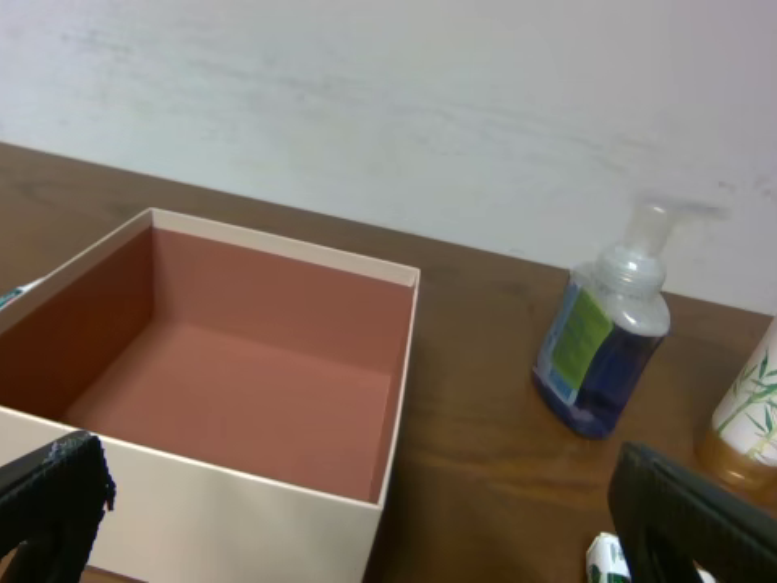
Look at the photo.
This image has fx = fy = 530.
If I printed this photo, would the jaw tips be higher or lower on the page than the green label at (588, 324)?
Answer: lower
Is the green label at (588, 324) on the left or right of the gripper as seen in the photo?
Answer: right
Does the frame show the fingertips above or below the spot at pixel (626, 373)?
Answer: below
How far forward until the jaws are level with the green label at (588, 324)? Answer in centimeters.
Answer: 23.2
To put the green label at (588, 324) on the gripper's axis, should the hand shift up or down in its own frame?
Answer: down
